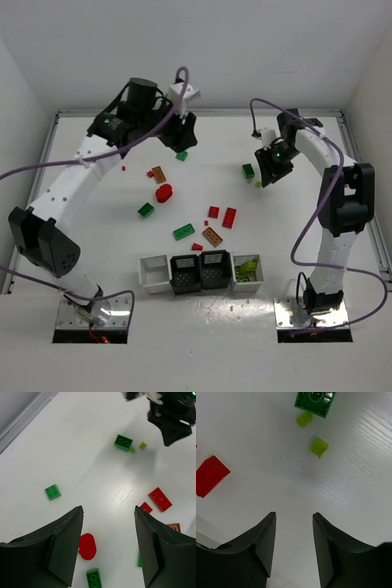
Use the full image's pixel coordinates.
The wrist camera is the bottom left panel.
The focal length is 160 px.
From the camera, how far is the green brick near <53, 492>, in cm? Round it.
43 cm or so.
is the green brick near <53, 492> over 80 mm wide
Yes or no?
no
